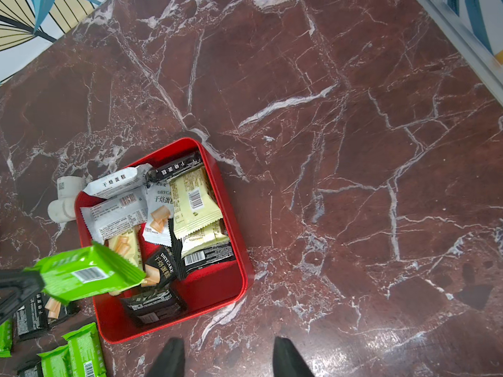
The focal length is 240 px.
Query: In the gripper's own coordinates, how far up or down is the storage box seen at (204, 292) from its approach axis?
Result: 0.138 m down
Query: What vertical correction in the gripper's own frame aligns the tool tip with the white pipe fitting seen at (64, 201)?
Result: 0.058 m down
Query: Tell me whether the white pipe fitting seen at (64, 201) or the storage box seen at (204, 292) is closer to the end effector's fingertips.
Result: the storage box
